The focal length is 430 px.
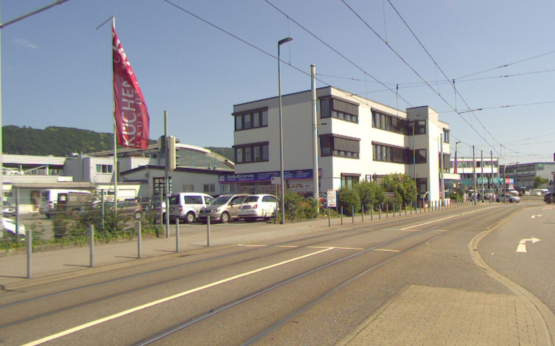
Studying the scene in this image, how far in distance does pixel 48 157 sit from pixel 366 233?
7451 centimetres

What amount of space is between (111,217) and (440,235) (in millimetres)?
10834

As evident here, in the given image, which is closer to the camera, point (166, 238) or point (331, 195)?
point (166, 238)

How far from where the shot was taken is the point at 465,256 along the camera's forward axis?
32.4 ft

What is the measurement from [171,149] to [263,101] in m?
29.9

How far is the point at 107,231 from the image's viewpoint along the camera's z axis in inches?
543

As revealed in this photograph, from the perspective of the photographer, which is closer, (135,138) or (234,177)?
(135,138)

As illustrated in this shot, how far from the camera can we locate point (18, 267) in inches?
368

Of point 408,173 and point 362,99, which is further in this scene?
point 408,173

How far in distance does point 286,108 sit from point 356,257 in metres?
33.6

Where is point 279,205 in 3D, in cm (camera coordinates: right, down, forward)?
(13, 172, 2371)

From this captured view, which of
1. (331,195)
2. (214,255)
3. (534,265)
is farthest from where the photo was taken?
(331,195)

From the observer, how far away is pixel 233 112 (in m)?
47.2

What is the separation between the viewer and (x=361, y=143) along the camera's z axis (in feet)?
142

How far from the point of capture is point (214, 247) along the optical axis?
12838 mm

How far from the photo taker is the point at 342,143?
132 feet

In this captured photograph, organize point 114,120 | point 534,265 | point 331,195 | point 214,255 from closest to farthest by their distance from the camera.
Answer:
1. point 534,265
2. point 214,255
3. point 114,120
4. point 331,195

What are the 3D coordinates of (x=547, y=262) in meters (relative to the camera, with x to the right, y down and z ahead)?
(6.07, 1.92, 9.07)

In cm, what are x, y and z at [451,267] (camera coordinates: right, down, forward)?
(359, 187, 846)

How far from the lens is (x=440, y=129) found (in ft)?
194

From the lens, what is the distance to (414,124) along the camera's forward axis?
170ft

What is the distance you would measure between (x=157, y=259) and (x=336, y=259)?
14.4ft

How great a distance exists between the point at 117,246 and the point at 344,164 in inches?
1201
